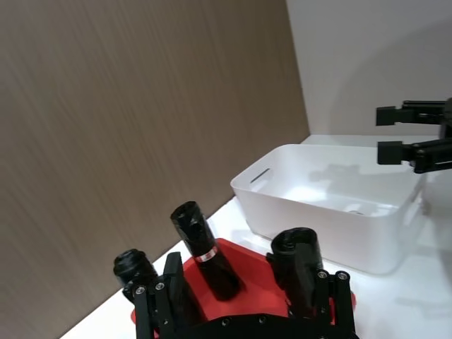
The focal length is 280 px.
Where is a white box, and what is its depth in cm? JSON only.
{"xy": [363, 206], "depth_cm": 54.9}
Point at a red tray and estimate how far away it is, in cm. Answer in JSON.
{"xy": [261, 296], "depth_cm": 41.4}
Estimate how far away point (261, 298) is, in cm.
41.2
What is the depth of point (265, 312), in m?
0.392
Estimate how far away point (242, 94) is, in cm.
71.0
